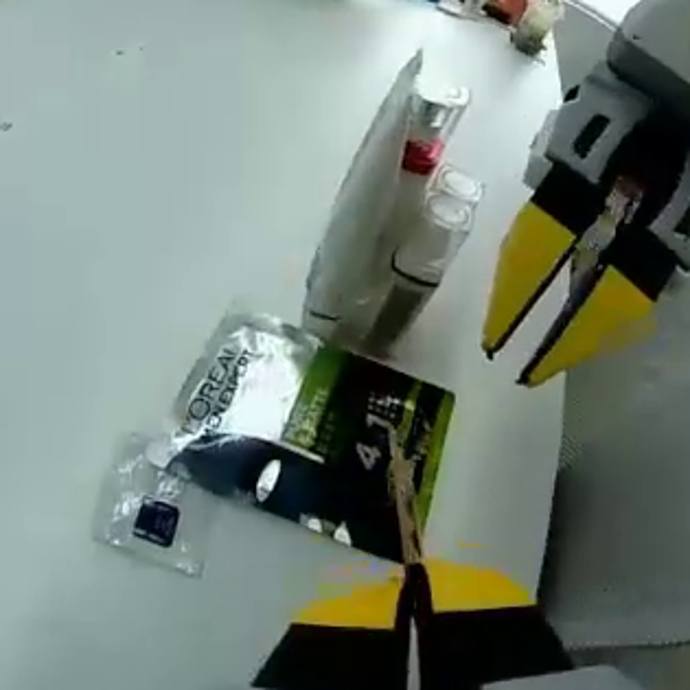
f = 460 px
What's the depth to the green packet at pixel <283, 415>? 25.6 centimetres.
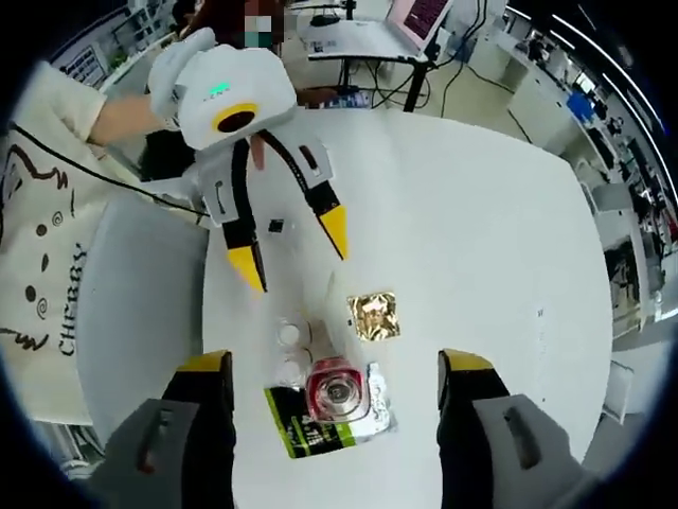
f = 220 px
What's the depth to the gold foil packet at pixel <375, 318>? 28.9 centimetres.
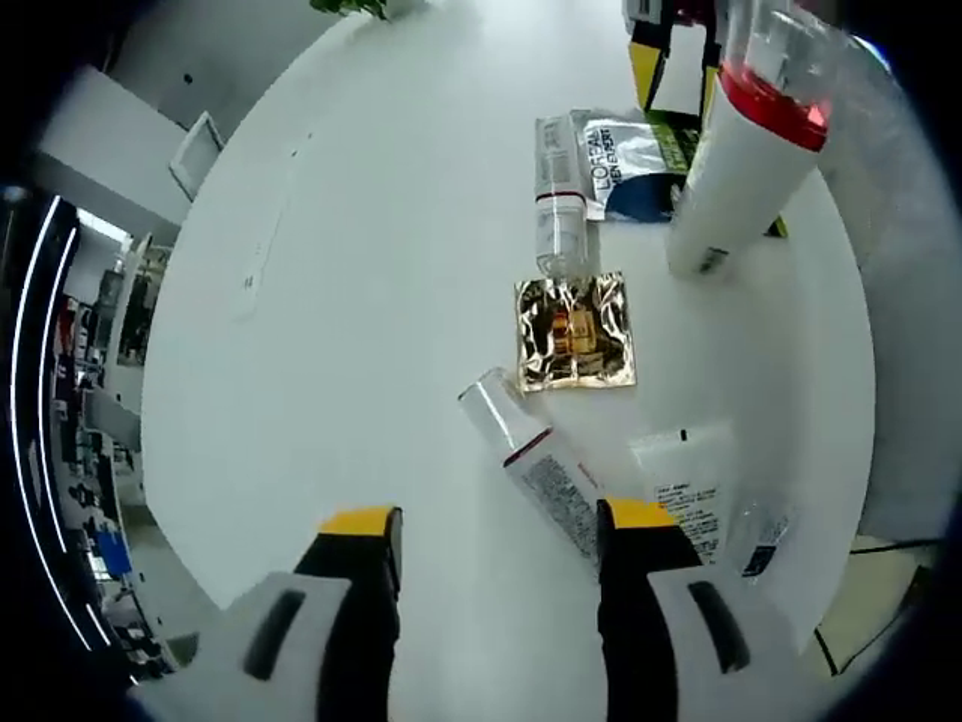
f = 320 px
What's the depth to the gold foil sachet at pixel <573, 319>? 17.1 centimetres.
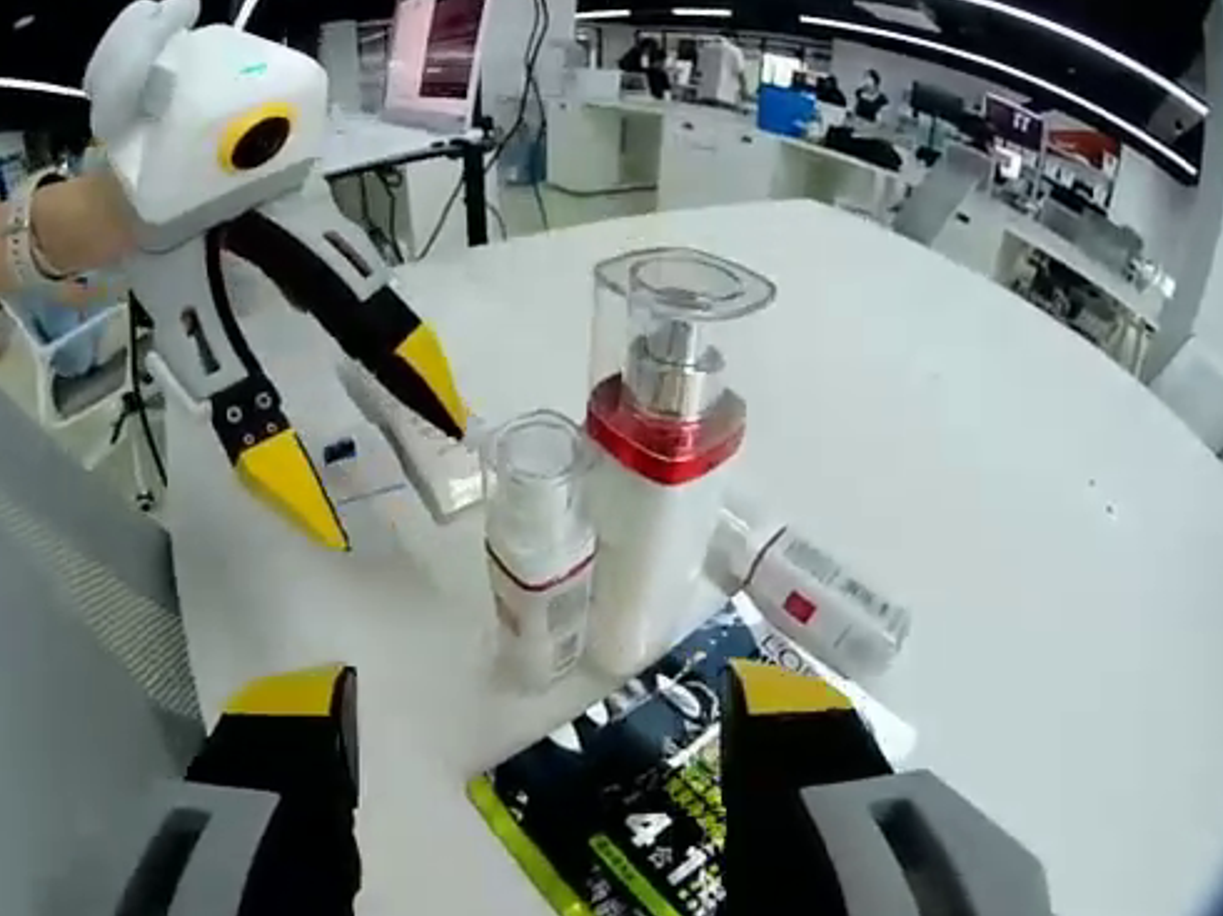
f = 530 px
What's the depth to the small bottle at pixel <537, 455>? 13.7 centimetres.
